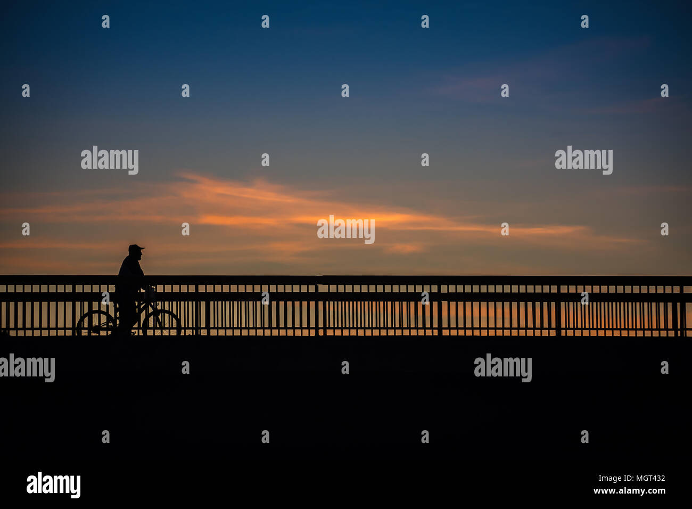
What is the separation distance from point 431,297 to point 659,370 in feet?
16.5

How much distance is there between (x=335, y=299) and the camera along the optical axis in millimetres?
19672

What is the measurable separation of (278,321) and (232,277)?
5.84 ft

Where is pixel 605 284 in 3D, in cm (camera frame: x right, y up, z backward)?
(606, -70, -1994)

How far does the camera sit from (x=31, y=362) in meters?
18.5

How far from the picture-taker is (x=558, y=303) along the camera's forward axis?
1919 centimetres

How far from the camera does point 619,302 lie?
19422 mm

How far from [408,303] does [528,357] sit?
10.0 ft

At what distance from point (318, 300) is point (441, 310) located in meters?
2.82

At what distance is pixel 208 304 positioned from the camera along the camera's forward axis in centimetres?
1972

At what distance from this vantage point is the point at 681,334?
1922 centimetres

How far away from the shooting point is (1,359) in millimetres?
18500

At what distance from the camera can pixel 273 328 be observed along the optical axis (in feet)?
64.0

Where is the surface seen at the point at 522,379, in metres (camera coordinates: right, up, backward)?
(3.51, -2.48, -16.97)

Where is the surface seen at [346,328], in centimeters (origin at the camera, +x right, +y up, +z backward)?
(2, -169, -1953)

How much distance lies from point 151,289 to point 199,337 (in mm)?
2265
